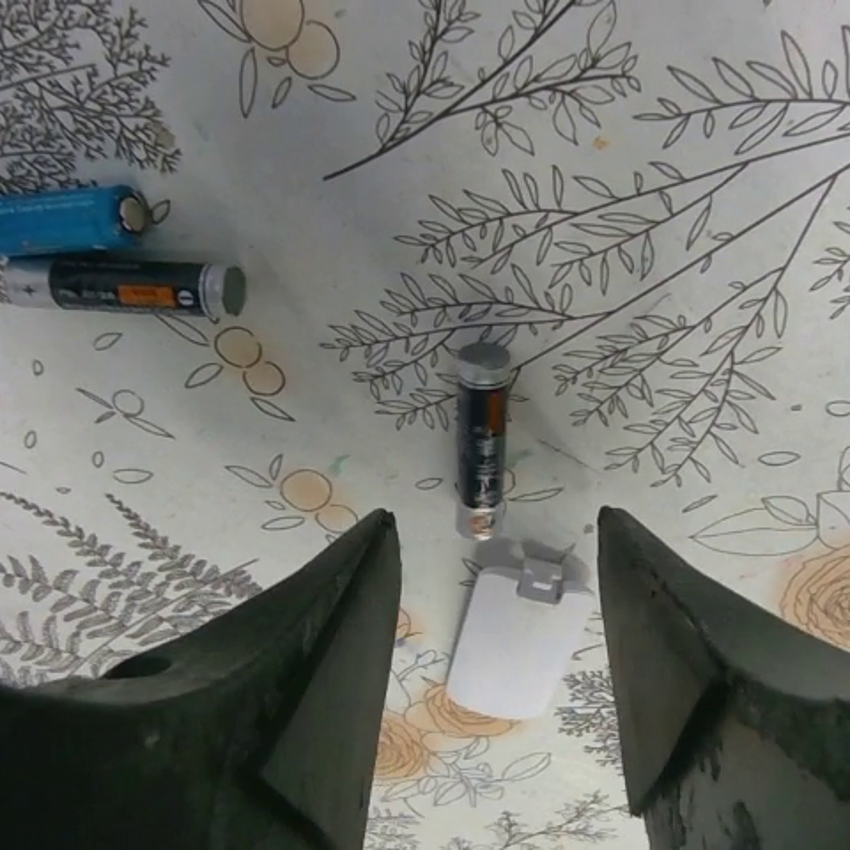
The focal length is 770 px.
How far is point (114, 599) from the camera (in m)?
0.201
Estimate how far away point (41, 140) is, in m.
0.131
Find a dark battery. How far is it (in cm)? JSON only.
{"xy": [112, 284], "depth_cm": 13.5}
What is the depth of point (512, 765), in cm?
22.5
